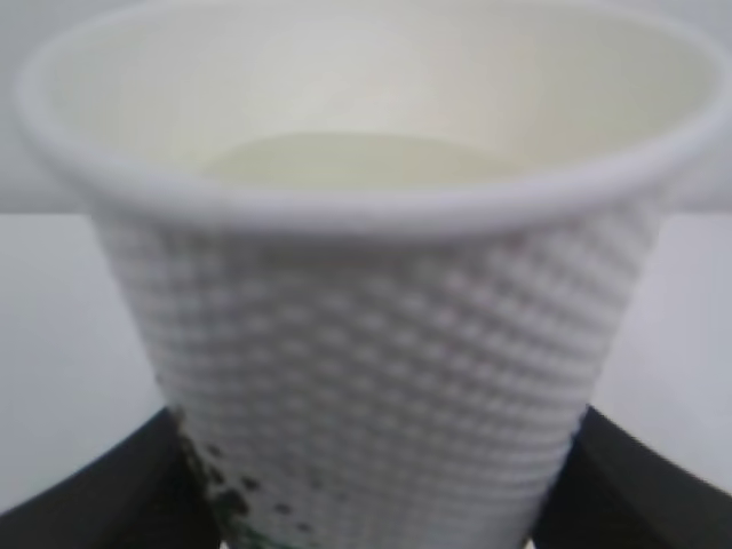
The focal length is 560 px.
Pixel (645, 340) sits 25 centimeters from the camera.
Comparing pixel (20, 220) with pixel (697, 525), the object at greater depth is pixel (20, 220).
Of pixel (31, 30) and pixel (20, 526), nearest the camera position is pixel (20, 526).
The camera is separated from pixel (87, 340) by 23 centimeters.
